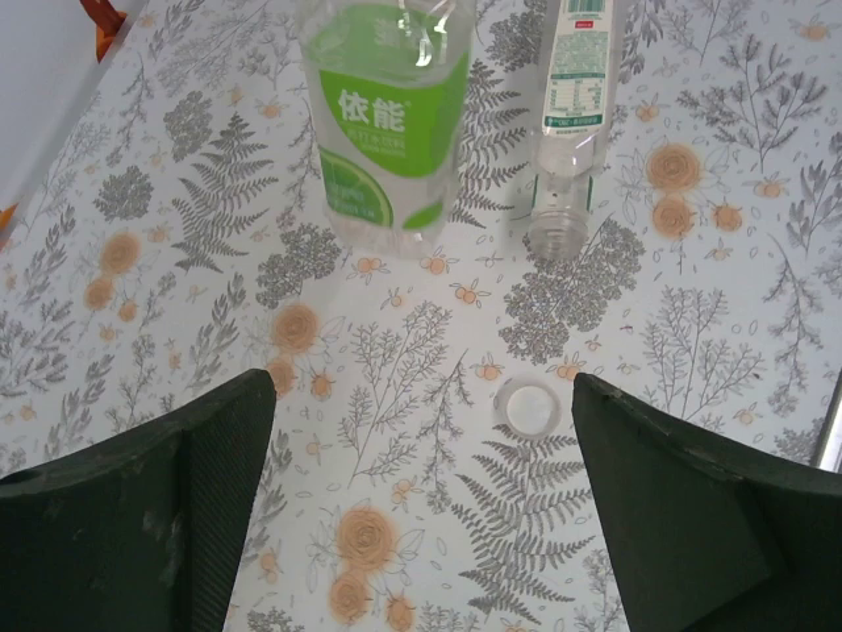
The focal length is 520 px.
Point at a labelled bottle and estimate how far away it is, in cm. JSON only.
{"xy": [583, 29], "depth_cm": 37.0}
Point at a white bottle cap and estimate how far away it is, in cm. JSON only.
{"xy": [528, 404], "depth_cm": 37.8}
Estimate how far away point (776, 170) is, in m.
0.38
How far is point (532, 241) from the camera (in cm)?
37.2
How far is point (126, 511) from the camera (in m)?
0.08
